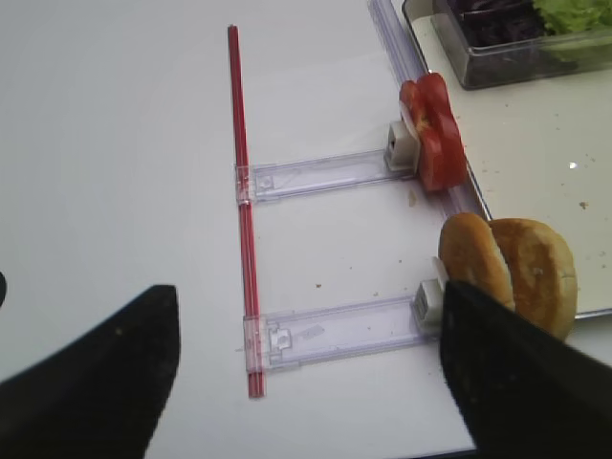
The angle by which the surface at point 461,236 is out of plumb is 12 deg.
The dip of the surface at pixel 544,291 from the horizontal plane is 65 deg.
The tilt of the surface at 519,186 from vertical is 89 deg.
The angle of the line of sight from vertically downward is 31 deg.
